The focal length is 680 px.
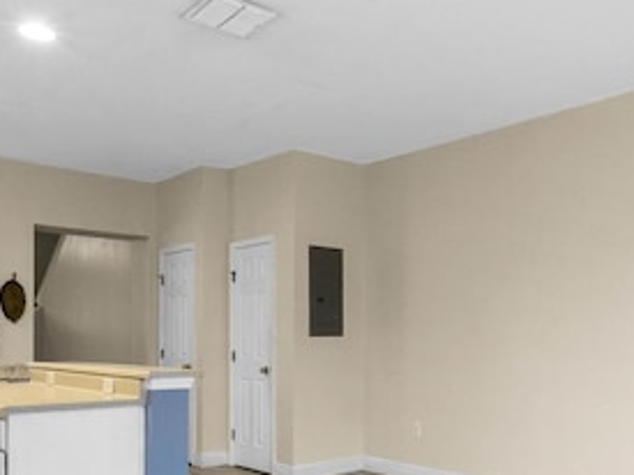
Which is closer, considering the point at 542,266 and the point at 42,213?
the point at 542,266

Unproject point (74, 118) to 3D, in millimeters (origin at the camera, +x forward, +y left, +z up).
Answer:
(5258, 1709, 813)

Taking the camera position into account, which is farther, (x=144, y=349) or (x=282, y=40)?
(x=144, y=349)

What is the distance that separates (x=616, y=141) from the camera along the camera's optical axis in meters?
4.33

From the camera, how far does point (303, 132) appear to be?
17.9 feet

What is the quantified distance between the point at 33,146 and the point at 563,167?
425 cm

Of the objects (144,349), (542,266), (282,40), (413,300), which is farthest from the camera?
(144,349)

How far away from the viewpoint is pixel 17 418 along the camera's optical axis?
310 centimetres

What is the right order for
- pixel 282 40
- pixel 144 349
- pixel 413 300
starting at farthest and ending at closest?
pixel 144 349 → pixel 413 300 → pixel 282 40

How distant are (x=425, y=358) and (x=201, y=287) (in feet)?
7.28

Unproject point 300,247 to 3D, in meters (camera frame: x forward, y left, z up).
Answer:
(5.84, 0.11, -0.11)

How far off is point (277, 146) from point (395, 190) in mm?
1071

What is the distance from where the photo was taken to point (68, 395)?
11.8ft

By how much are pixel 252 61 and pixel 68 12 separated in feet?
3.20

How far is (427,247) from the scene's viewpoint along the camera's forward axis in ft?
18.4

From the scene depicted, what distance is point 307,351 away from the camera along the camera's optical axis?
18.8ft

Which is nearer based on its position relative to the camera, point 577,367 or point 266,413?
point 577,367

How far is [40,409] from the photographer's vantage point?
10.3 ft

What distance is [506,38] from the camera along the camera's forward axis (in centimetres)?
365

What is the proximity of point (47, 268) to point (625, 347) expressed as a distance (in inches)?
272

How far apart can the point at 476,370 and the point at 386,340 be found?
103cm

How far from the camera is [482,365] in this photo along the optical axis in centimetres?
501

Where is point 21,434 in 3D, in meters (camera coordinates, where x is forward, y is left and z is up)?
(3.10, 1.31, -0.90)
